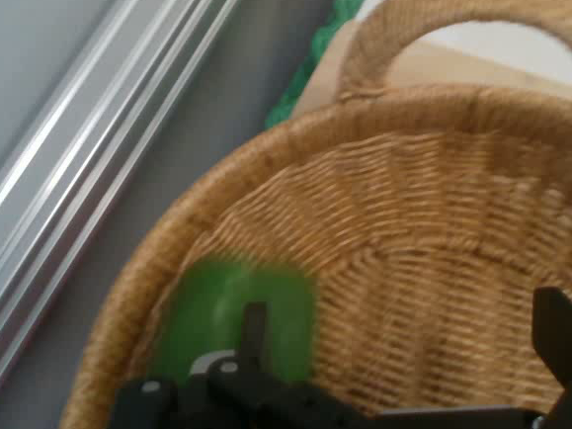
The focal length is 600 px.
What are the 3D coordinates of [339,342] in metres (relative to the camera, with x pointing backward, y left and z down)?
(-0.275, -0.025, 0.059)

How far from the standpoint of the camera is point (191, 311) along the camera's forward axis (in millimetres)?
240

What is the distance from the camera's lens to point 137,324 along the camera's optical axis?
0.24 metres

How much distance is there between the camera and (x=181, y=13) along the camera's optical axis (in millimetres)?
448

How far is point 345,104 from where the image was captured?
0.24 m

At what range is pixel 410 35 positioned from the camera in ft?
0.69

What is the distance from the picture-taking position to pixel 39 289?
42.3 centimetres

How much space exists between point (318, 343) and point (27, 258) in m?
0.23

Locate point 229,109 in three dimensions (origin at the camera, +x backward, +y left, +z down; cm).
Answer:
(-58.9, 5.5, -10.4)

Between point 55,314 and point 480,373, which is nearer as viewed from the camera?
point 480,373

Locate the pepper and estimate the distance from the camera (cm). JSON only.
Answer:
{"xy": [210, 318], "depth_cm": 23.4}

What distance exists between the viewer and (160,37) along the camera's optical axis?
44.2 centimetres

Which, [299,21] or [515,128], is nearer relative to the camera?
[515,128]

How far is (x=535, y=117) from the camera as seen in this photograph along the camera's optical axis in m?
0.23

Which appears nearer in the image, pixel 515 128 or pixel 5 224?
pixel 515 128

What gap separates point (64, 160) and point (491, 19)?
1.023ft

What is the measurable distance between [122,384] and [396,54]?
164mm

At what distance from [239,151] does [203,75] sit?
1.031 feet
